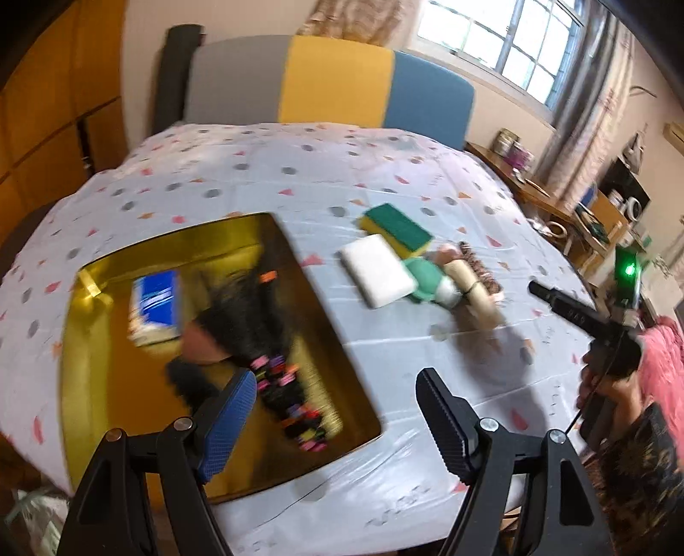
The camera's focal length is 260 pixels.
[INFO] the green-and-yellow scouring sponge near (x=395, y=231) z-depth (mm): 374
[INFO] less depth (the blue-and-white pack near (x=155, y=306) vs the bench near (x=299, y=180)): blue-and-white pack
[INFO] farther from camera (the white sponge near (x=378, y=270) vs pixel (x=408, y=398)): white sponge near (x=378, y=270)
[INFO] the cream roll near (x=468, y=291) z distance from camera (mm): 311
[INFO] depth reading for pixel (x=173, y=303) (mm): 229
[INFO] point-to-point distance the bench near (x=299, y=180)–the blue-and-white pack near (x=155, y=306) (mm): 374
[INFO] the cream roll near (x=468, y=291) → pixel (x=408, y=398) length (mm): 161
